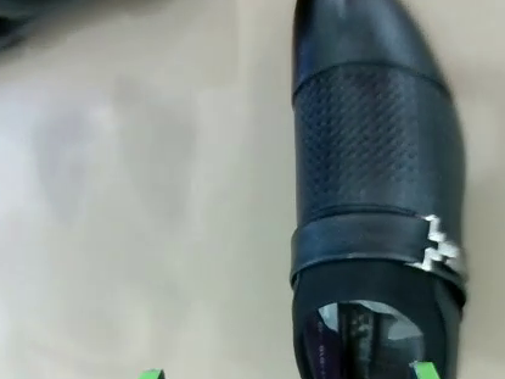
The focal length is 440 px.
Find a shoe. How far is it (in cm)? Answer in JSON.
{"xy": [377, 193], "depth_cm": 18.8}
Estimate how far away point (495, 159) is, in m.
0.224
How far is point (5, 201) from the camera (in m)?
0.398
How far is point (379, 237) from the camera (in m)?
0.180
